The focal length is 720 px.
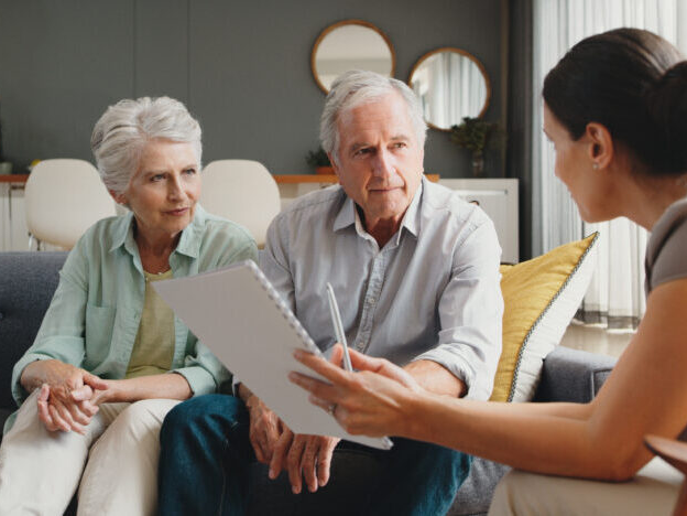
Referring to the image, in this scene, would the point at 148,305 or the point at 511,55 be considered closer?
the point at 148,305

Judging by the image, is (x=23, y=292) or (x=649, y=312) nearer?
(x=649, y=312)

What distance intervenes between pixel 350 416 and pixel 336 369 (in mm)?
75

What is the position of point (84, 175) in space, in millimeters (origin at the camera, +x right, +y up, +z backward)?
(-1550, 490, -4318)

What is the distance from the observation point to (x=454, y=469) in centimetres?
128

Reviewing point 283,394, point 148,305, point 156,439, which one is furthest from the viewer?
point 148,305

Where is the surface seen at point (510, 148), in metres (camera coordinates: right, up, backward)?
(1.40, 0.92, -6.02)

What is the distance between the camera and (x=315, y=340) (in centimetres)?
158

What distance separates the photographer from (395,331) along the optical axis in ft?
4.88

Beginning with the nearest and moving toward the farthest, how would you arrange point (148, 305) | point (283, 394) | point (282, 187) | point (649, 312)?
1. point (649, 312)
2. point (283, 394)
3. point (148, 305)
4. point (282, 187)

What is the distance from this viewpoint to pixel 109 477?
4.26ft

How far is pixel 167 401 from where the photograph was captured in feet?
4.74

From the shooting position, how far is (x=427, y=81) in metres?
6.10

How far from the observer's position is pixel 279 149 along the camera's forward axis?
20.2 feet

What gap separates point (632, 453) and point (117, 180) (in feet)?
4.27

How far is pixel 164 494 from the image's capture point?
1280 millimetres

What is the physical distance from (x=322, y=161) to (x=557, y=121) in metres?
4.67

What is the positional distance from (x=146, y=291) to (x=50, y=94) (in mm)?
5015

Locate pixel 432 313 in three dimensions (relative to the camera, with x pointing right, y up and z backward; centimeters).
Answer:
(18, -12, -150)

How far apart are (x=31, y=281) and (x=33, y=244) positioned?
369 cm

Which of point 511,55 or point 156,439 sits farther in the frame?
point 511,55

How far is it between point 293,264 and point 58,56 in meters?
5.28

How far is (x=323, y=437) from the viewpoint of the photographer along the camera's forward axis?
125 centimetres
